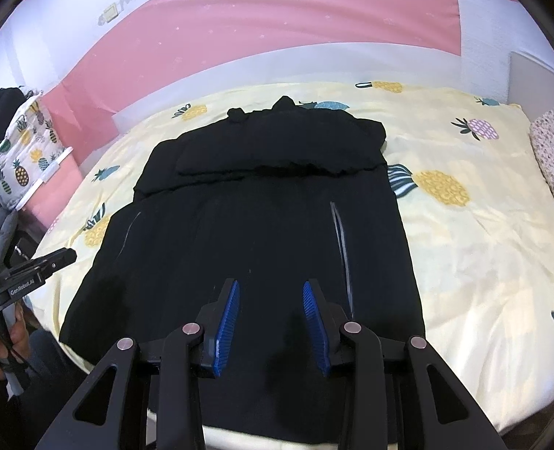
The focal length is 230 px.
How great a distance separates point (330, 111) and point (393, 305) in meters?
0.40

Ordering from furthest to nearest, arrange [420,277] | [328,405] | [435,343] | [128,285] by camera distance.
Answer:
[128,285] → [420,277] → [435,343] → [328,405]

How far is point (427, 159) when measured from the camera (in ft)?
1.23

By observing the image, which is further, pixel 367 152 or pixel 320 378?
pixel 367 152

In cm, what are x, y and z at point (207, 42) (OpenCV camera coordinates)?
(-26.7, -73.1, 64.7)

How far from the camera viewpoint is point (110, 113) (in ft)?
2.96

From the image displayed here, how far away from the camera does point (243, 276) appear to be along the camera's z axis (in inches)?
9.59

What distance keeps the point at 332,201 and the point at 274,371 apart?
219 mm

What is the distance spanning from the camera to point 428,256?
24.7cm

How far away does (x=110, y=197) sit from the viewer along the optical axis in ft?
1.74

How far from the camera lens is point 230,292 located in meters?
0.10

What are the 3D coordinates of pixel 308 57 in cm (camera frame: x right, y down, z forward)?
(12.4, -62.5, 66.1)

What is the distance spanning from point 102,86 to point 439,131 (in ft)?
4.90

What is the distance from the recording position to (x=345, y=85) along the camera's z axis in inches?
26.51

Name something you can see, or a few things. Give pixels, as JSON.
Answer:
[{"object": "pineapple-print fabric", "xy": [23, 156]}]

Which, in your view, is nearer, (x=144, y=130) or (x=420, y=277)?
(x=420, y=277)

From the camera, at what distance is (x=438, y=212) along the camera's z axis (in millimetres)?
282

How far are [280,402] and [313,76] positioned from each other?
3.051 feet
